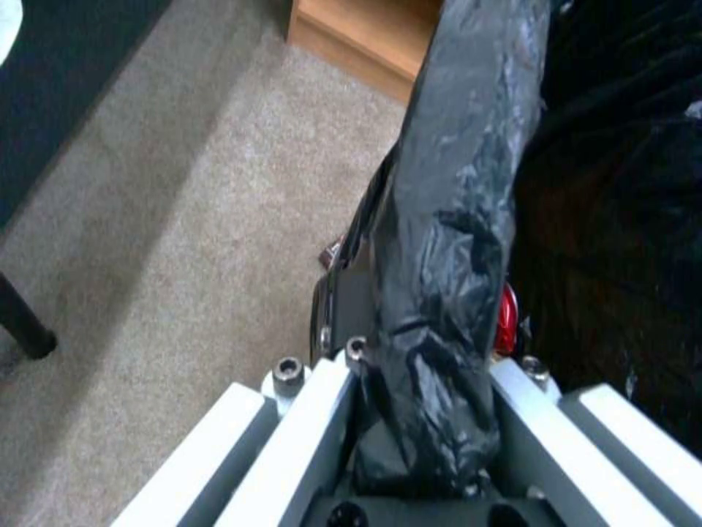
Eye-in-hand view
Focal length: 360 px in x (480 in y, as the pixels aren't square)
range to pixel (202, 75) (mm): 645
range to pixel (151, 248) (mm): 501
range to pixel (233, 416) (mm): 77
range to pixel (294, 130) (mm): 673
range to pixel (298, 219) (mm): 603
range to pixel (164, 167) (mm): 554
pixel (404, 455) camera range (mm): 71
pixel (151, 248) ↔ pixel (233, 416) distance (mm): 496
